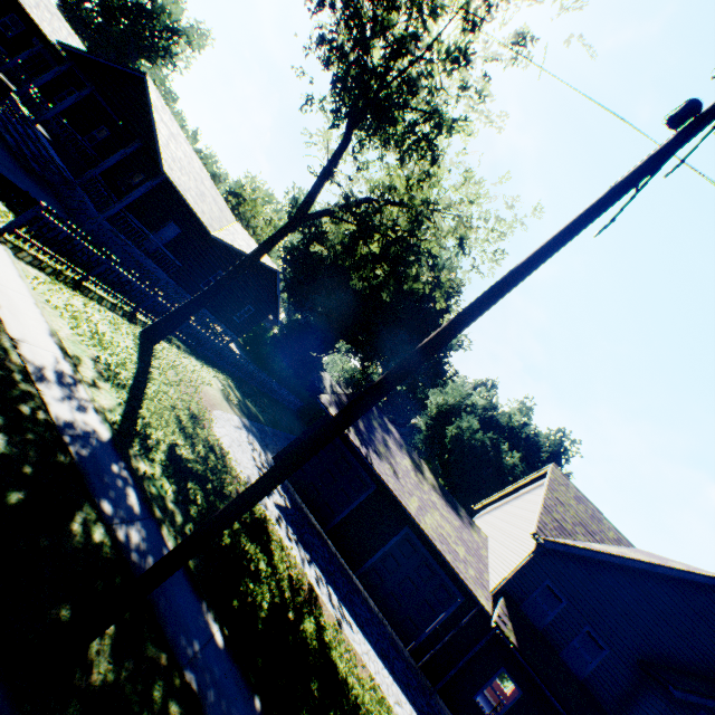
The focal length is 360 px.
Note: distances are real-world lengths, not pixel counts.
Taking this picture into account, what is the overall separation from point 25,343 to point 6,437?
2.67m

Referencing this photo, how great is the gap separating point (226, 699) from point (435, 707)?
1127cm

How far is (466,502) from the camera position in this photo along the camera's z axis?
1815 inches

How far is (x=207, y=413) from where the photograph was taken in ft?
43.3

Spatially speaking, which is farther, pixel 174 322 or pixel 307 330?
pixel 307 330

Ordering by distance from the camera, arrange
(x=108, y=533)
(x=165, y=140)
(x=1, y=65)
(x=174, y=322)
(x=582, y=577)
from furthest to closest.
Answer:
(x=1, y=65)
(x=165, y=140)
(x=582, y=577)
(x=174, y=322)
(x=108, y=533)

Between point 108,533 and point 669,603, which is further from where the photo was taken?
point 669,603

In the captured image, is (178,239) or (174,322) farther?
(178,239)

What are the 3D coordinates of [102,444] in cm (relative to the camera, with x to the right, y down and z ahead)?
(-474, 161, 664)

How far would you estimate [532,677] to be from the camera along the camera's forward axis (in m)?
12.5

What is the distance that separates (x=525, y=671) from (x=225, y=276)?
1893cm

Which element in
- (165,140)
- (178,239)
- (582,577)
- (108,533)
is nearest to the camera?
(108,533)

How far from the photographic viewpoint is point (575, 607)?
46.3ft

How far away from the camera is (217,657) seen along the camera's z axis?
546 centimetres

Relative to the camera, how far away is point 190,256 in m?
20.4

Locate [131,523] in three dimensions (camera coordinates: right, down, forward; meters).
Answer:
(-3.72, 2.72, 5.87)

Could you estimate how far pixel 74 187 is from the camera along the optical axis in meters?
16.0

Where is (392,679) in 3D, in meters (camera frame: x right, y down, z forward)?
(1.07, 9.81, 10.88)

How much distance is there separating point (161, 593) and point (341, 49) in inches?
712

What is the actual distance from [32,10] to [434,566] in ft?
158

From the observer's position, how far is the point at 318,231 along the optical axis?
3841 cm

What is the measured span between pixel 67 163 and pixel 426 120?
18.1 m

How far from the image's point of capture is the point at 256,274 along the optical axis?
25000mm
